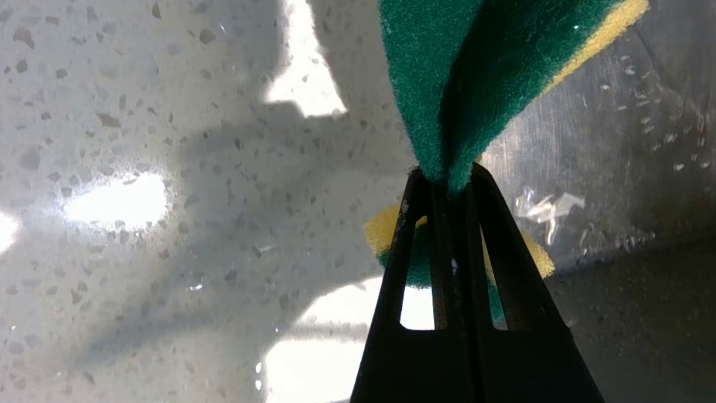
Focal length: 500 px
### How far into the scene is the green-yellow sponge seen at 480,47, counting from the camera? Tell me briefly.
Looks like 9.7 cm.

### Length of the straight line joining point 218,42 and the green-yellow sponge seen at 480,47? Answer in a sentence.
I get 8.3 cm.

### In the actual world, point 521,210 is how far from point 375,136? Tell me briefly.
Roughly 30.4 cm.

### When you look at this photo, can you tell me which of the two, point 521,210 or point 47,331, is positioned farther away from the camera that took it? Answer in a sentence.
It would be point 521,210.

### In three-dimensional space, how far apart are point 570,194 and point 334,55? Tell me briefly.
About 34.6 cm, straight-line.

